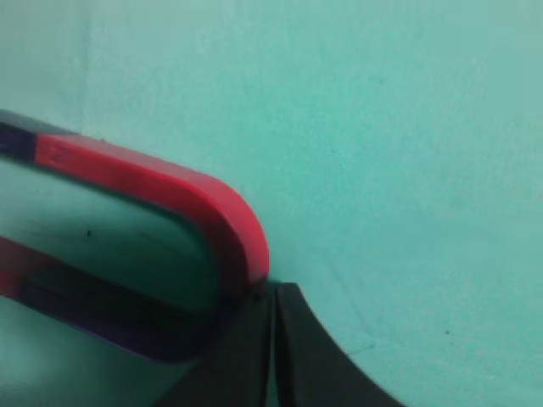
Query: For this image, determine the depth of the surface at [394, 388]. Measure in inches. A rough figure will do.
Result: 4
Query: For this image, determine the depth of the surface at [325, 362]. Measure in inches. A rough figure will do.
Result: 3
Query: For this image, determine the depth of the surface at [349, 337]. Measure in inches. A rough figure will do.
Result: 5
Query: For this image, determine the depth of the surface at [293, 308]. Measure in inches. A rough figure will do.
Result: 4
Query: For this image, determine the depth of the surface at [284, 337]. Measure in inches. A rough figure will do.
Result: 3
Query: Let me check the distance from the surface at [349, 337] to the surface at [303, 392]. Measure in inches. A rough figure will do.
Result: 2
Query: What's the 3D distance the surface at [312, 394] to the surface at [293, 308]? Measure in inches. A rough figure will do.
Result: 1
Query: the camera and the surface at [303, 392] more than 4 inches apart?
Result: nope
